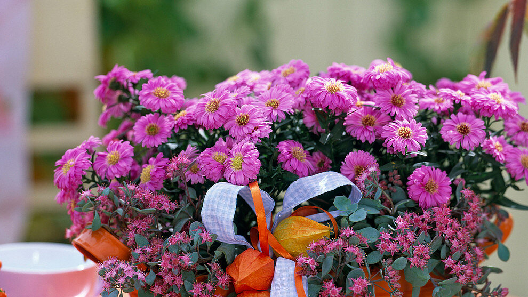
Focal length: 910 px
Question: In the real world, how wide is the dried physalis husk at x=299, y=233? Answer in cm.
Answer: 2.9 centimetres

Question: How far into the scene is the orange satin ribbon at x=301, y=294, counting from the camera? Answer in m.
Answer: 0.672 metres

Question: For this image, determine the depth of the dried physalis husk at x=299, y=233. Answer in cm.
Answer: 69.5 centimetres

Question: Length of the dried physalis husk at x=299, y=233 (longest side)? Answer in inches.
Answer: 1.7 inches

